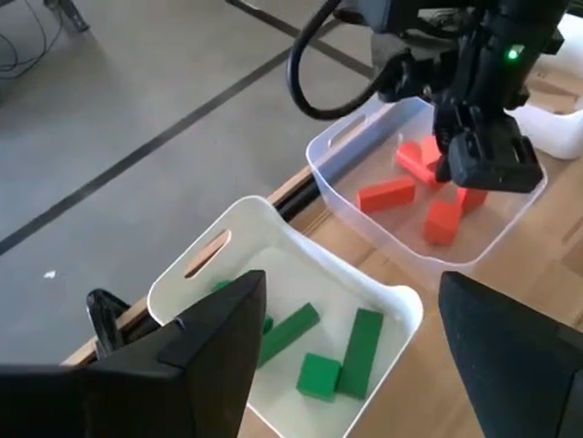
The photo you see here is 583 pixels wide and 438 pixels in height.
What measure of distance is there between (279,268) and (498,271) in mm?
219

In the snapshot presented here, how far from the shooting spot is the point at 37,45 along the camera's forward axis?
264.6cm

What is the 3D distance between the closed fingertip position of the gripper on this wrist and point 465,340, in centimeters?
3.0

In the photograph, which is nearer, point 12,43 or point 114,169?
point 114,169

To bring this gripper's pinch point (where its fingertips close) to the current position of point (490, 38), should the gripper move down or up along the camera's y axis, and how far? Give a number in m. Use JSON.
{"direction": "up", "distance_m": 0.133}

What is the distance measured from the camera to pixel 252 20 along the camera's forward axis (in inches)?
95.54

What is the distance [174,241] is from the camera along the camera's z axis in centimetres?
158.7

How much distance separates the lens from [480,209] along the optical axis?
40.8 cm

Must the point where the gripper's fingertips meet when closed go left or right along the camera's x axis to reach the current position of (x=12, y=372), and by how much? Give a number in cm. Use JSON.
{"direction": "left", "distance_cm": 4.4}

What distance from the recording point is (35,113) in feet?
7.371

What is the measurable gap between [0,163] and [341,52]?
5.963 feet

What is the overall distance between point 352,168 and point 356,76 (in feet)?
5.457

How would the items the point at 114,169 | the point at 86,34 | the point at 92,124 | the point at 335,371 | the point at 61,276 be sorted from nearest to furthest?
the point at 335,371 < the point at 61,276 < the point at 114,169 < the point at 92,124 < the point at 86,34

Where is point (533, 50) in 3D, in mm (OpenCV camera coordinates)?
(151, -105, 231)

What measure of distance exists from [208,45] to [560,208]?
2.327 metres

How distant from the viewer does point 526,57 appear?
0.769 ft

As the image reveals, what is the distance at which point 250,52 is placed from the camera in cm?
223.4

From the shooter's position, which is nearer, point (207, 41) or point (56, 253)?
point (56, 253)

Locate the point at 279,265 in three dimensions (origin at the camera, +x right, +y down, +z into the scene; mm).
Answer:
(-11, 49, 415)

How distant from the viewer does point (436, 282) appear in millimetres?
351

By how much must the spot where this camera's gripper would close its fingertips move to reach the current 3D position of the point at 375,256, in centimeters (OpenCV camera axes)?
(6.9, 1.9, 29.7)

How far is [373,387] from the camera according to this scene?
32.9cm

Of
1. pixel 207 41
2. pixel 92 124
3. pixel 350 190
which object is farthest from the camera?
pixel 207 41

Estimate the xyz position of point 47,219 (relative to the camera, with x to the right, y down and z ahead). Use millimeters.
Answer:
(-1044, 4, 1779)

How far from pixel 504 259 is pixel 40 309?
164.5 centimetres

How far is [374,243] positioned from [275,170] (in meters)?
1.316

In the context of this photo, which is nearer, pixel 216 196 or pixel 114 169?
pixel 216 196
